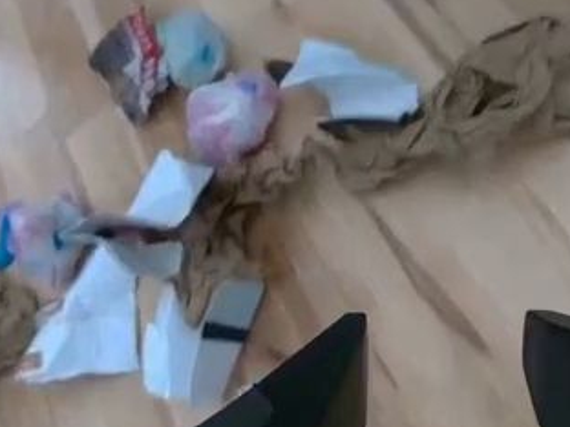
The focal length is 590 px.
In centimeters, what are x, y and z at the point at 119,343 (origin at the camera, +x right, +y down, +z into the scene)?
(-9.2, 7.5, 35.7)

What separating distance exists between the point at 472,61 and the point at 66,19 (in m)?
0.324

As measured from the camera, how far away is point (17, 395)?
398 mm

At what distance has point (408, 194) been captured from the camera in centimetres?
28.5

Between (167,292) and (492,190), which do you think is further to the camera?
(167,292)

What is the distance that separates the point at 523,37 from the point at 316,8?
5.21 inches

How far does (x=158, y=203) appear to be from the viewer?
31.7 centimetres

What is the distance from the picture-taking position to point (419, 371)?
0.858 feet

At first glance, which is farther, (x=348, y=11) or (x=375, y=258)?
(x=348, y=11)

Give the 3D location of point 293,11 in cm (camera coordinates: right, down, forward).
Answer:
(0.7, -11.8, 35.4)

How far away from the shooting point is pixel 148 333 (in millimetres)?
332

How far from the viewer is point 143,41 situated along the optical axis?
397mm

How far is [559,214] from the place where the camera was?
24.3 centimetres

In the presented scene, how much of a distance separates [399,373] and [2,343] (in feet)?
0.852

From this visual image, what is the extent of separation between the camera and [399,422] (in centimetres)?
26.1

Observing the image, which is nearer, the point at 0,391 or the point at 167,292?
the point at 167,292

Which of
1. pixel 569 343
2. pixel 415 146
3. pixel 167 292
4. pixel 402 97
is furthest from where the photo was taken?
pixel 167 292

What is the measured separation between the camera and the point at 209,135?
325mm

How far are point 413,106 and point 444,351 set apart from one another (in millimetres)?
116

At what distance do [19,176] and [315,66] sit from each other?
25.2 cm

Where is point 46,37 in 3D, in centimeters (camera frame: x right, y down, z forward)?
(-17.1, -12.9, 47.5)

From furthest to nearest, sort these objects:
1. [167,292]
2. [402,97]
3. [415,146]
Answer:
1. [167,292]
2. [402,97]
3. [415,146]

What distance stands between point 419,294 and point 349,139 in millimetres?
81
